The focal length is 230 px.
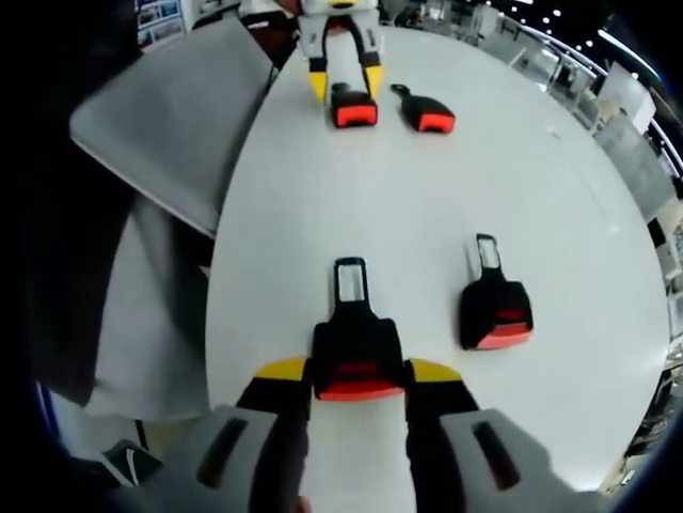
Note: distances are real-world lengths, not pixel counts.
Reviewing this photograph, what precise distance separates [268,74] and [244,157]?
0.973 feet

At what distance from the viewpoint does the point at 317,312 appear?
0.141 m

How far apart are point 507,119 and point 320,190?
37.7 centimetres

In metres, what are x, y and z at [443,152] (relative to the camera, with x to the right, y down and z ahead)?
(0.102, -0.118, 0.208)

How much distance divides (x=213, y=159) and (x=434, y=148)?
0.244 meters

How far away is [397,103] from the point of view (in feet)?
0.841

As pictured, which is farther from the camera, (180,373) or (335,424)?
(180,373)

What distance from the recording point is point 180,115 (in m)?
0.148

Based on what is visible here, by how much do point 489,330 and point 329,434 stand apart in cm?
11.5

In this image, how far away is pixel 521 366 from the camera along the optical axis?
11.9cm

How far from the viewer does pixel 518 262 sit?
154 mm

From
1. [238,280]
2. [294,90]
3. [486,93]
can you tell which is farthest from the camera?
[486,93]

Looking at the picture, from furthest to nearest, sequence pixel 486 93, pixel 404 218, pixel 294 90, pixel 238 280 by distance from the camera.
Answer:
1. pixel 486 93
2. pixel 294 90
3. pixel 404 218
4. pixel 238 280

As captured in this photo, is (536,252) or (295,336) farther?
(536,252)

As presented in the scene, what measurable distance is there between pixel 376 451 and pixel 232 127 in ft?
1.211

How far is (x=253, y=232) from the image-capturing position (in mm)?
167

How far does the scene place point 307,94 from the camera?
10.69 inches

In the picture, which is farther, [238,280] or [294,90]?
[294,90]

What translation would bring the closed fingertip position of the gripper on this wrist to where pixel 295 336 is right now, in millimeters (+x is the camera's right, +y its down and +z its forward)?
(-38, -15, 9)

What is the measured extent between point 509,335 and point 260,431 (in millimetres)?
140

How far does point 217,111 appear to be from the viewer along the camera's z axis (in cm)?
20.4

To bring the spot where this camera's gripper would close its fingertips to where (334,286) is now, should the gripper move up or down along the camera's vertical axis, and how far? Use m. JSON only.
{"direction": "up", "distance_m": 0.045}

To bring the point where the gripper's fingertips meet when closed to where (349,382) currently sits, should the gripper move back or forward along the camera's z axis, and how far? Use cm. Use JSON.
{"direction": "back", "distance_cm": 2.4}

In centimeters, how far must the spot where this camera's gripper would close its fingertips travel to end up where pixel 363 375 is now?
2.3

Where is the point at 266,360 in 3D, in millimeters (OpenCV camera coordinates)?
(-52, 63, 128)

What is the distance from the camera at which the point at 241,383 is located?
0.120 m

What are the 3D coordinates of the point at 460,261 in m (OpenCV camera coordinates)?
(0.084, 0.000, 0.155)
